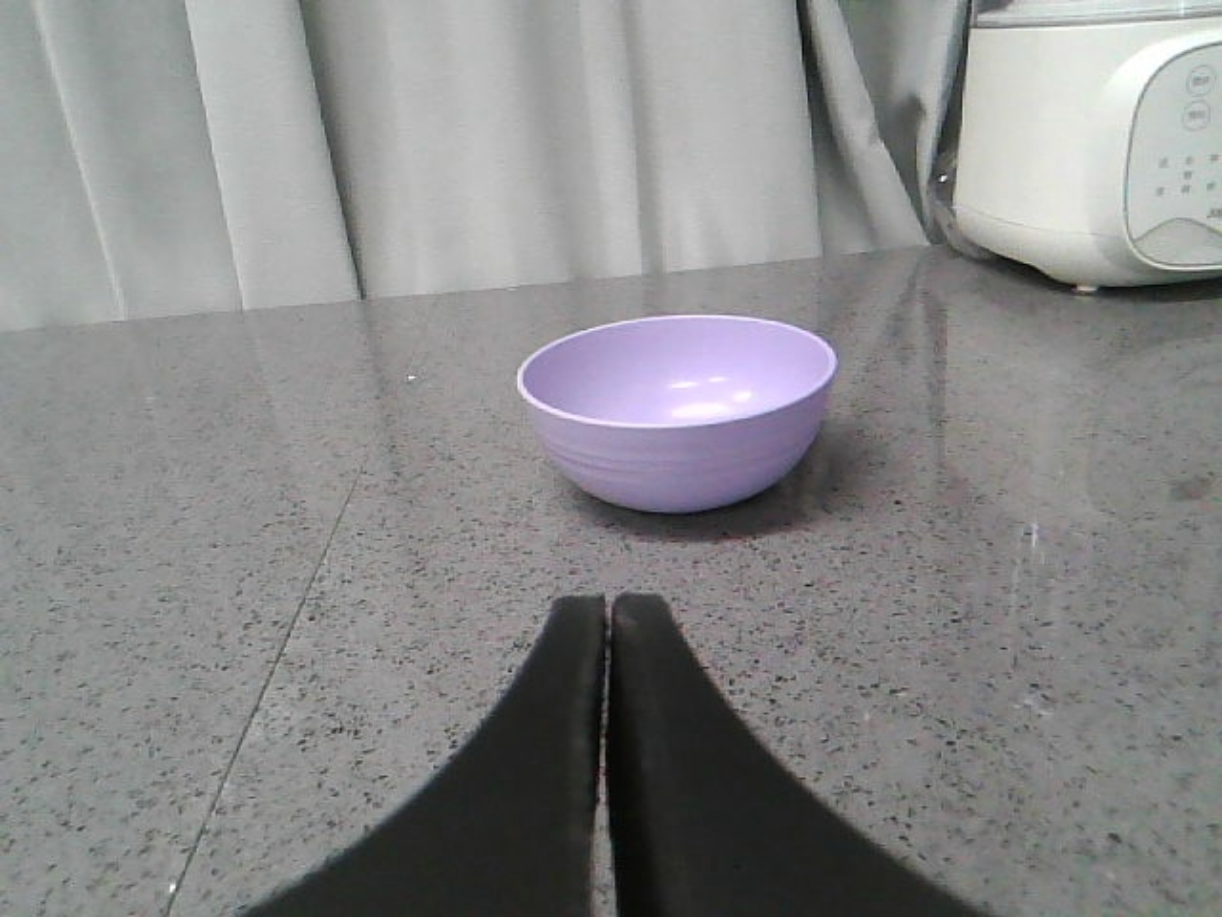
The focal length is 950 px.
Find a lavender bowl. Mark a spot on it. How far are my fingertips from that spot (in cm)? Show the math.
Where the fingertips would meet: at (610, 667), depth ≈ 12.0 cm
Lavender bowl: at (678, 407), depth ≈ 45.3 cm
Ahead = object depth - fingertip depth = 45.3 - 12.0 = 33.3 cm
Right of the fingertips ≈ 3.3 cm
Down from the fingertips ≈ -4.0 cm
Straight-line distance = √(ahead² + right² + down²) = √(33.3² + 3.3² + (-4.0)²) = 33.7 cm
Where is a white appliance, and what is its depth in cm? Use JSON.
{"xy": [1100, 132], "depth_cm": 56.4}
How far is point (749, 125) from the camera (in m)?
0.74
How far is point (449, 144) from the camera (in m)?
0.75
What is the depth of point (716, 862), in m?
0.07
